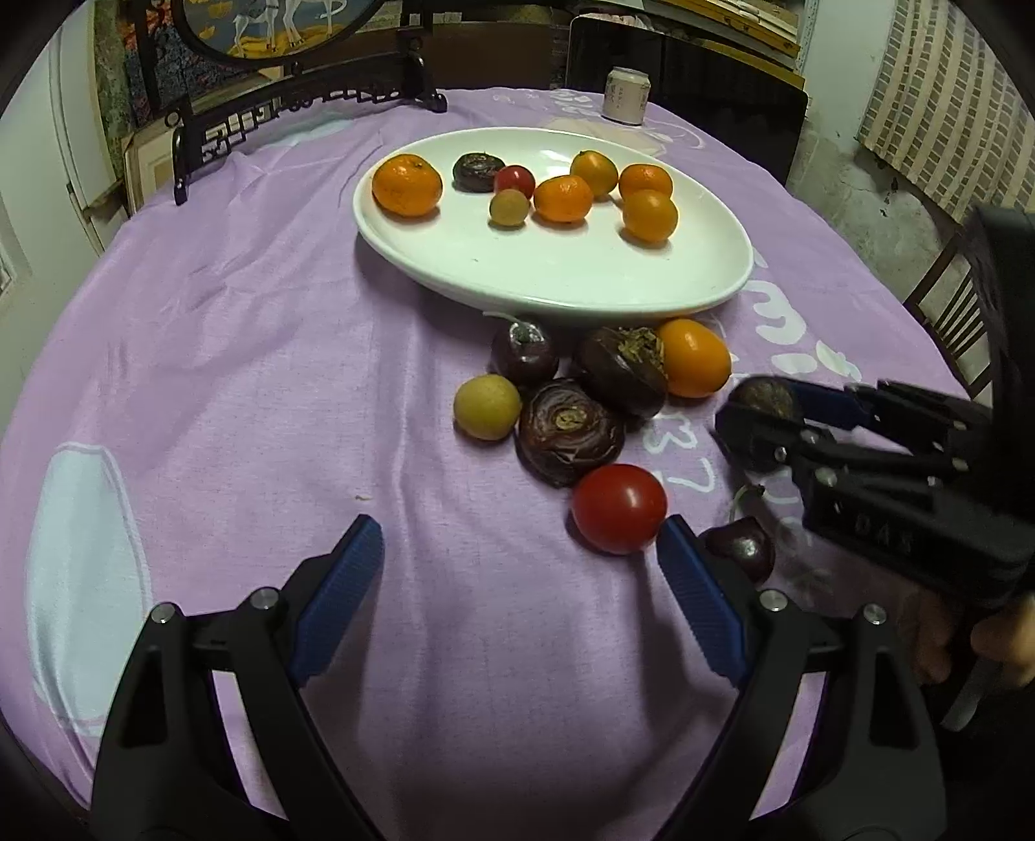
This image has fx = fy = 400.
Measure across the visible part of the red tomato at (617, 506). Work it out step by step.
Physical size ≈ 2.9 cm
Edge pixels: (596, 548), (638, 467)
Size in the image = √((638 − 596)² + (548 − 467)²) = 91 px
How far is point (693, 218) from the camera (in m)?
0.251
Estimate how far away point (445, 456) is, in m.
0.145
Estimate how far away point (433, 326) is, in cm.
18.1
